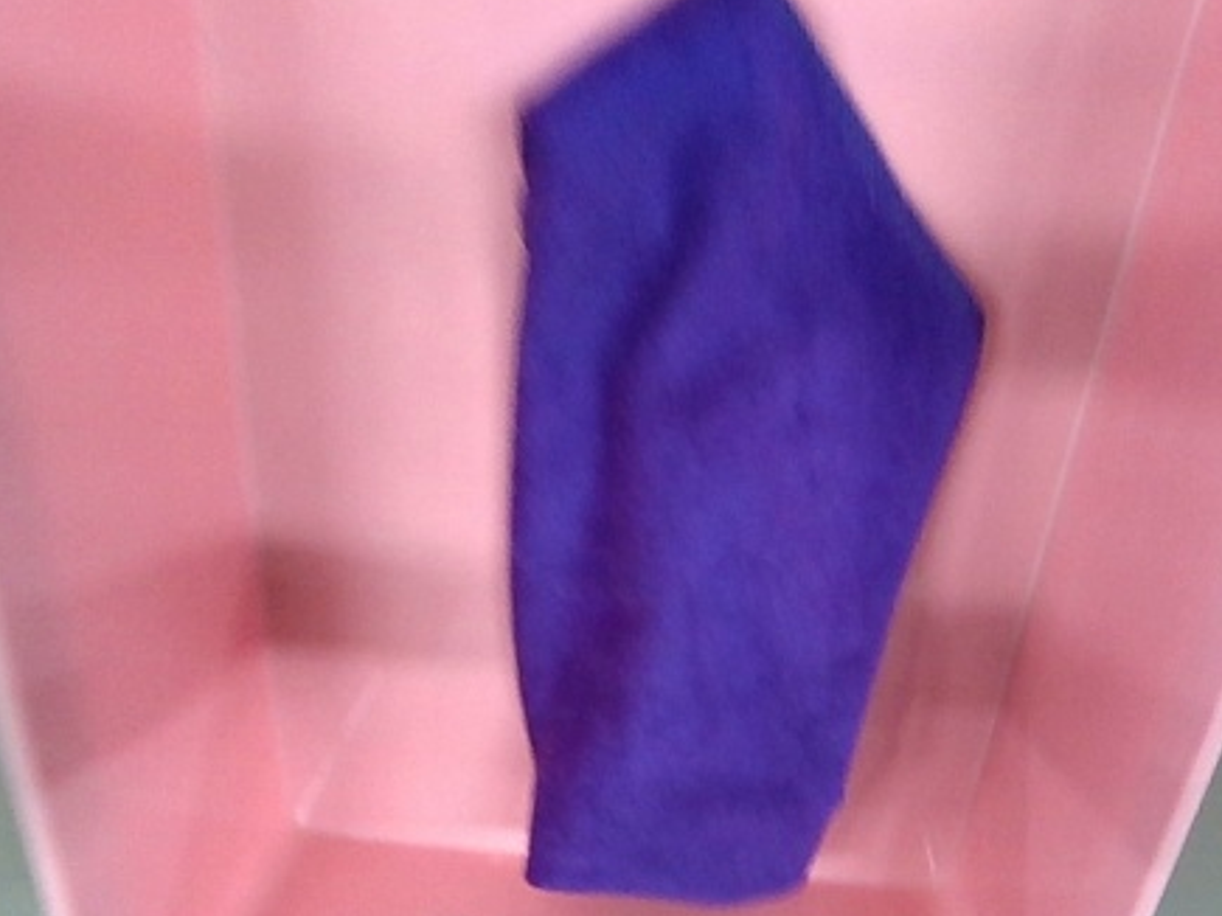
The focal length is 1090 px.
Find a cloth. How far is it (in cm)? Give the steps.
Pixel: (751, 332)
Edges: (517, 426), (949, 436)
Apparent size = sqrt((949 - 517)**2 + (436 - 426)**2) = 432 px
Physical size ~ 10.9 cm
Distance = focal length * physical size / apparent size = 1090 * 10.9 / 432 = 27.5 cm
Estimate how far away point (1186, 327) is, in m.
0.234
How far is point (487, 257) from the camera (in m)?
0.264
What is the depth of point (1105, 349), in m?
0.274
